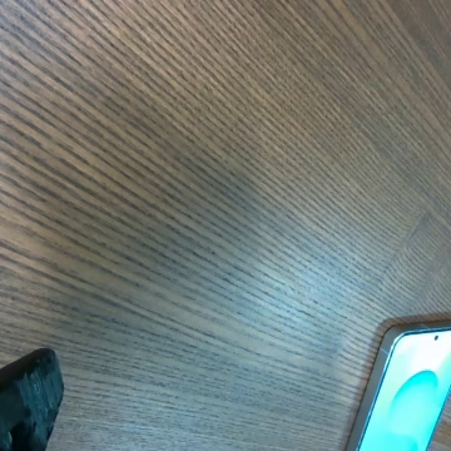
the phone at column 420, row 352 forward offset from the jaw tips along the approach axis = 0.094 meters
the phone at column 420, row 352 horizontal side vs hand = Right
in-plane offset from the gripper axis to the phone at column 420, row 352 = Right 0.086 meters; down 0.084 meters
